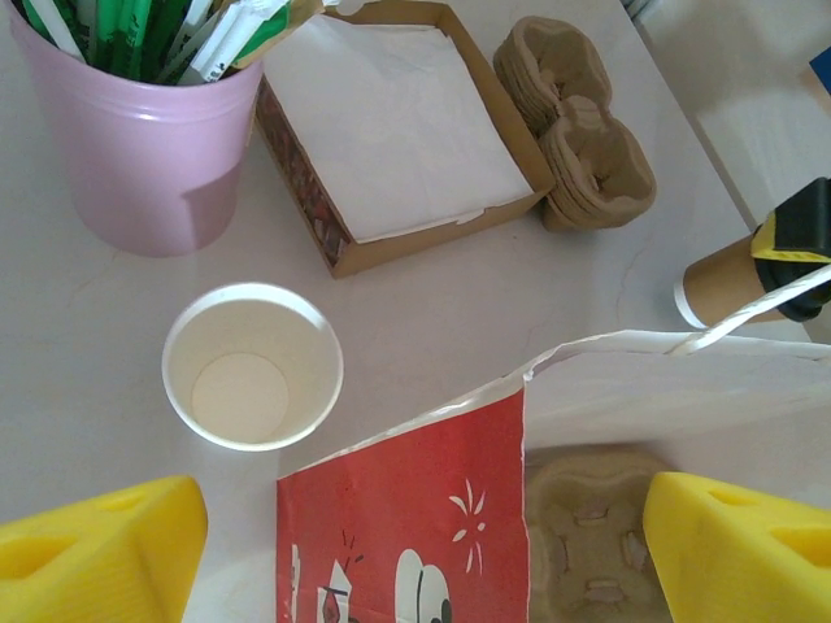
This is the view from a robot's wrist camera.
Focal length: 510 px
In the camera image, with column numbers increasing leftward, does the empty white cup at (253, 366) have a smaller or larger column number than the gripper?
larger
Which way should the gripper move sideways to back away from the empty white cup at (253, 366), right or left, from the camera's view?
right
